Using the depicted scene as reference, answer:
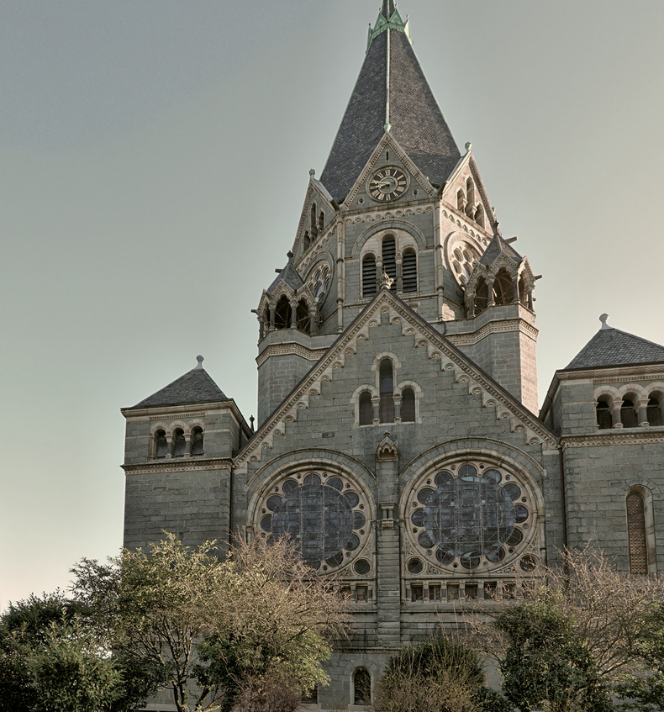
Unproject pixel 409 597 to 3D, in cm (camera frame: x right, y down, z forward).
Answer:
(286, 888, 3531)

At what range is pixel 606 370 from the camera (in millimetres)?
36052

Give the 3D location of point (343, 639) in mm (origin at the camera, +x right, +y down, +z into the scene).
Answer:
(416, 10371, 35161)

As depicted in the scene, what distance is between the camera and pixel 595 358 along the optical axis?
37.0 meters

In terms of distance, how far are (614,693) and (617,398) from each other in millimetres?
11391

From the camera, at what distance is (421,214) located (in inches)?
1892

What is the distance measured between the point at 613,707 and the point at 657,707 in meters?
3.43

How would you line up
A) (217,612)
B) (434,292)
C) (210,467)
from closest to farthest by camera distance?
(217,612), (210,467), (434,292)

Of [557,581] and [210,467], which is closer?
[557,581]

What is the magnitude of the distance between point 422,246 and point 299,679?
980 inches

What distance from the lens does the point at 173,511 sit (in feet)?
125

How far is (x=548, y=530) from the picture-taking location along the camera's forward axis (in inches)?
1365

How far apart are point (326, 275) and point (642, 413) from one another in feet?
63.0

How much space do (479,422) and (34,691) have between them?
18.7 metres

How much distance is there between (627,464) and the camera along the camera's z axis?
34.6 m

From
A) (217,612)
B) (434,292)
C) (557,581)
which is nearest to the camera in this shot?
(217,612)

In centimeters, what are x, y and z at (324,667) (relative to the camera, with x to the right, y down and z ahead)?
(-29, 1126, 3467)

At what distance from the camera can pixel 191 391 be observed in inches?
1605

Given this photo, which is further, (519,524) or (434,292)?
(434,292)

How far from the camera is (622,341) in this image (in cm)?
3751

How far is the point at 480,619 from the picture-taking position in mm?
34187

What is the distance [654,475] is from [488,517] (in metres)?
6.14

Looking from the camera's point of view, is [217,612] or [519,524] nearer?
[217,612]
